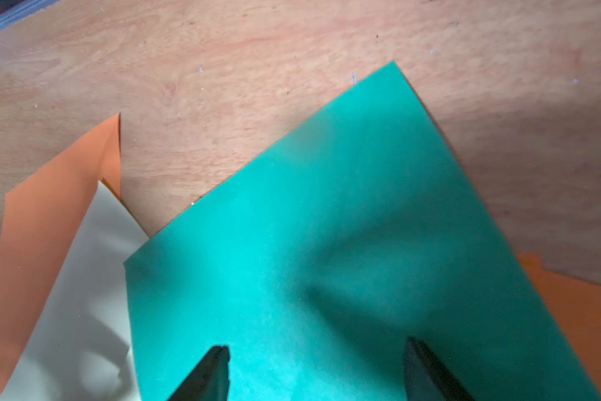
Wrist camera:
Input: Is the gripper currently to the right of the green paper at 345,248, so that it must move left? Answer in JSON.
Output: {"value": false}
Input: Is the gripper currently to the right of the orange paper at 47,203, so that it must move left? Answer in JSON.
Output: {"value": true}
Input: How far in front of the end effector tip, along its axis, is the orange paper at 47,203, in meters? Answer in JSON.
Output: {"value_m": 0.15}
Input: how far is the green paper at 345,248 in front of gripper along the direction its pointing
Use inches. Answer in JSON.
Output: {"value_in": 1}
